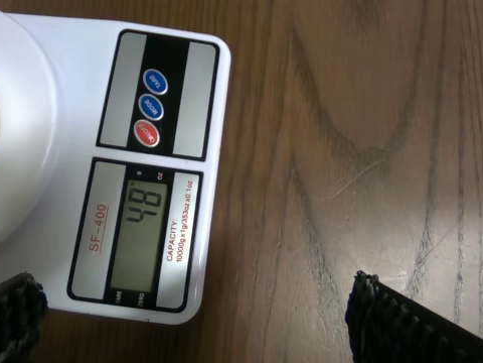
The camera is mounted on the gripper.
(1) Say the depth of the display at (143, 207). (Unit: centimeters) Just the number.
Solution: 16.0
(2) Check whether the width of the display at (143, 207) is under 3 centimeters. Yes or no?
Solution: Yes.
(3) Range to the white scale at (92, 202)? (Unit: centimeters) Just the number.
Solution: 15.9
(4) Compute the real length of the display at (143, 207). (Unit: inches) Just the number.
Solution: 2.0
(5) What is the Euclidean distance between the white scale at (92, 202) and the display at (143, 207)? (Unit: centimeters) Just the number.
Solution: 2.5
